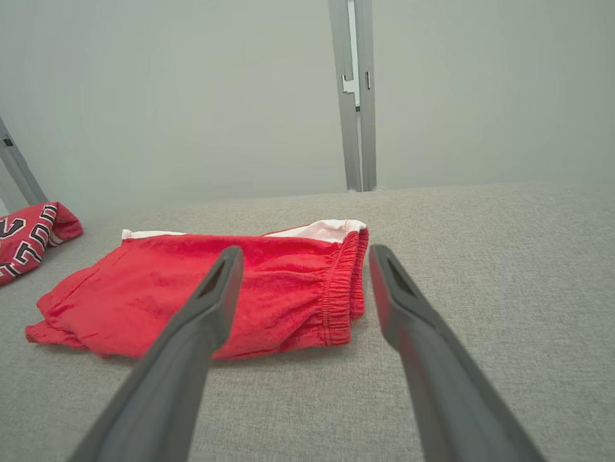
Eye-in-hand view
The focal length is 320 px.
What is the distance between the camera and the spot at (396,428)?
The scene depth at the spot at (396,428) is 0.19 m.

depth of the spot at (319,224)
The z-distance from the camera to the spot at (319,224) is 0.29 m.

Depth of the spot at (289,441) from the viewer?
The camera is separated from the spot at (289,441) by 0.19 m.

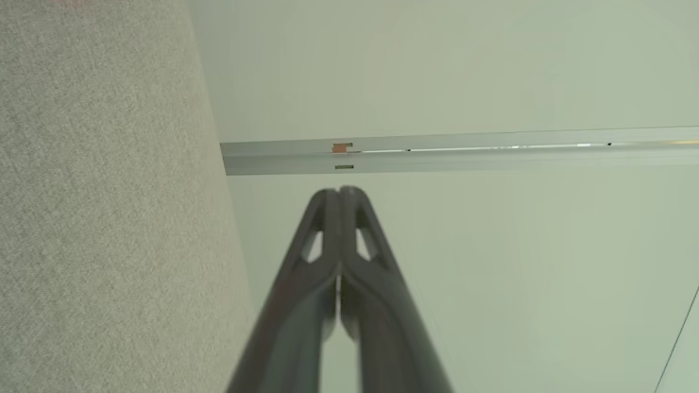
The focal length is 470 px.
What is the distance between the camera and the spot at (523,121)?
The scene depth at the spot at (523,121) is 0.78 m.

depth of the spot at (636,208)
The z-distance from the camera to the spot at (636,208) is 0.87 m.

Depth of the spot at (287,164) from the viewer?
The camera is separated from the spot at (287,164) by 0.85 m.

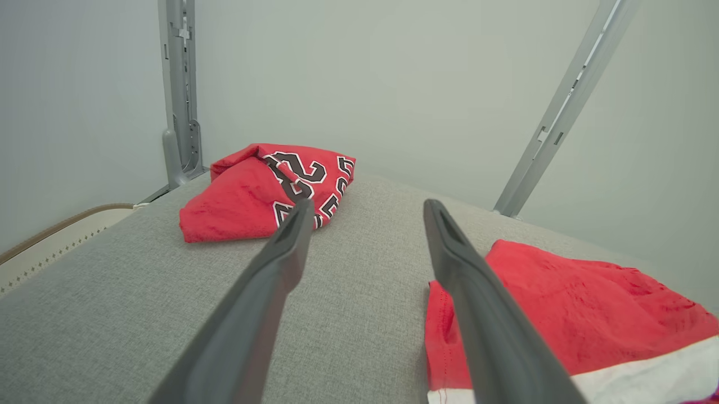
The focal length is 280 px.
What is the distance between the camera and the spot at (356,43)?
The scene depth at the spot at (356,43) is 0.67 m.

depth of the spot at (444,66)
The z-distance from the camera to the spot at (444,66) is 0.66 m.

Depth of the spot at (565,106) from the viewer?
The camera is separated from the spot at (565,106) by 0.65 m.

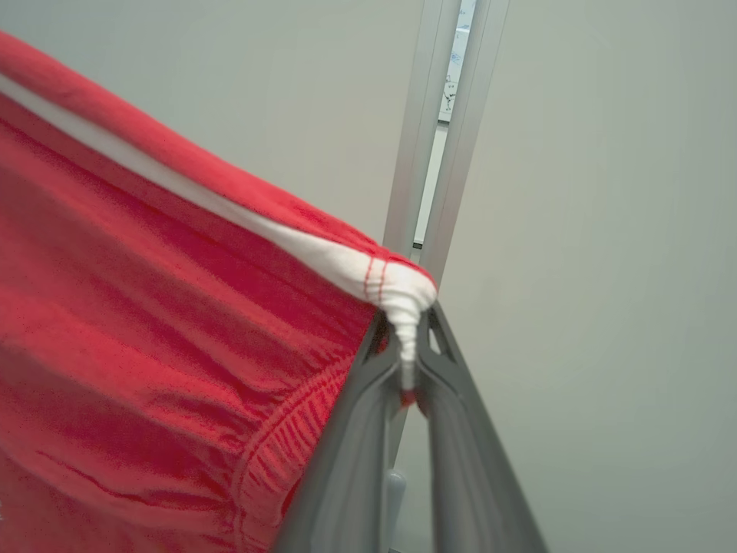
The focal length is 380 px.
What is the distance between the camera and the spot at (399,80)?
The scene depth at the spot at (399,80) is 0.41 m.

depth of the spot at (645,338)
The z-distance from the camera to the spot at (645,338) is 0.43 m.

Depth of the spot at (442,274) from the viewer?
The camera is separated from the spot at (442,274) by 0.46 m.

